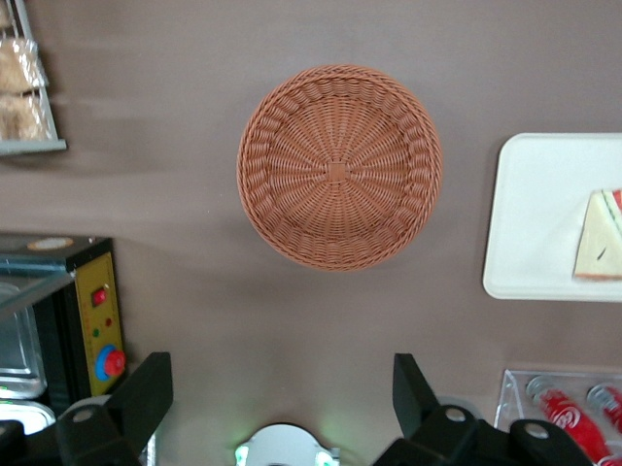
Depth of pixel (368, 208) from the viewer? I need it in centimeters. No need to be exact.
That's 59 cm.
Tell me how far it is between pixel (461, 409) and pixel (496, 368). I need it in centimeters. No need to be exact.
Around 66 cm.
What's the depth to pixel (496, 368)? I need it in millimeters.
It's 670 mm away.
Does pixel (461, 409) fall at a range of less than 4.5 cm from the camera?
No.
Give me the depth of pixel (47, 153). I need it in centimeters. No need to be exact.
Maybe 61 cm.
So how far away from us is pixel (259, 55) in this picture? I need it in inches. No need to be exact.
Estimated at 22 in.
